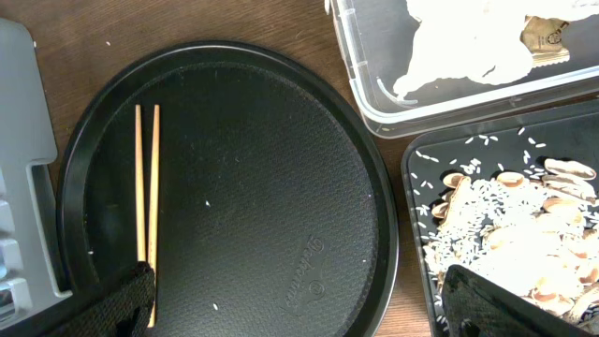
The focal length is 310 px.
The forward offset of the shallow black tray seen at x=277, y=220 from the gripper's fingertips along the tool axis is 17.3 centimetres.
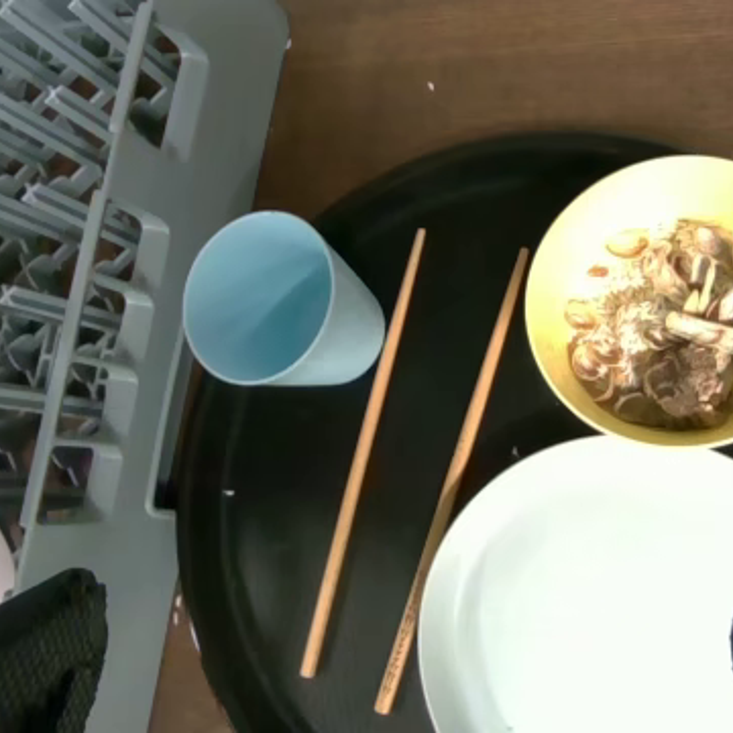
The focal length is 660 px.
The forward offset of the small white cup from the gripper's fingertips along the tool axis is 25.6 centimetres.
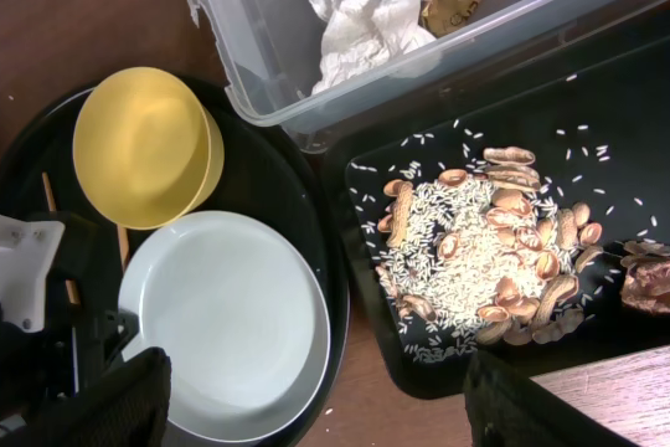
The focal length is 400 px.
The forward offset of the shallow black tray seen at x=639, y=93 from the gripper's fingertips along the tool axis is 20.3 centimetres.
